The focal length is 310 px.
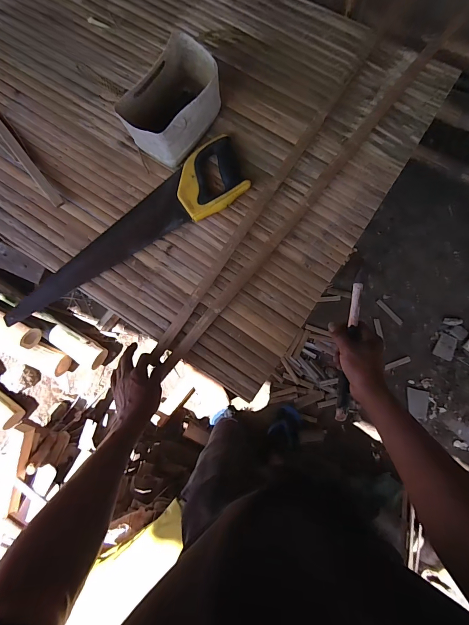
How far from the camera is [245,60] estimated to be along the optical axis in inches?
28.53

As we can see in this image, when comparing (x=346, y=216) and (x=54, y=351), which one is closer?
(x=346, y=216)

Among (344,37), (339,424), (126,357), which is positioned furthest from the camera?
(339,424)

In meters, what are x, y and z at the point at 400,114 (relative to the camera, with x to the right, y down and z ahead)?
(0.353, -0.423, 0.662)

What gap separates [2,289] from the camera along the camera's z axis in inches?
53.82

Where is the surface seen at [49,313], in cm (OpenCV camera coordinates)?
(-80.5, 0.3, 134.8)

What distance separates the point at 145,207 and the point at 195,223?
111 mm

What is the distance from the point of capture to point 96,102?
2.403 ft

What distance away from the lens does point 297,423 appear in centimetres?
127.0

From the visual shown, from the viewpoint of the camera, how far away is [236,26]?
733 mm

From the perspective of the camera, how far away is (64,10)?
0.792m

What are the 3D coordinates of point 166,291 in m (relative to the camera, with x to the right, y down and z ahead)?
(-0.141, -0.043, 0.647)

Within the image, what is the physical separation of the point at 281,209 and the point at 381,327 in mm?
915

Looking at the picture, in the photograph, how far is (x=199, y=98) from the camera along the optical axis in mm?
597

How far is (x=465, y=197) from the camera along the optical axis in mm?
1329

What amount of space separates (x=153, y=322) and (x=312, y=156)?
19.18 inches

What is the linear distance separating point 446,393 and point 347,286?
61.1cm

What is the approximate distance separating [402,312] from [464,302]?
251mm

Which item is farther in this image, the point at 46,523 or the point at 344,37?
the point at 344,37

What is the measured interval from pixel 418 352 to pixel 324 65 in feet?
3.759

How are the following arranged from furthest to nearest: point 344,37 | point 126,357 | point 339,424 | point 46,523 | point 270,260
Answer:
point 339,424
point 344,37
point 270,260
point 126,357
point 46,523

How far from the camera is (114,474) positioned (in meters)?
0.414

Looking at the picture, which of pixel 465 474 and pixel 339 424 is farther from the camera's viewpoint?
pixel 339 424
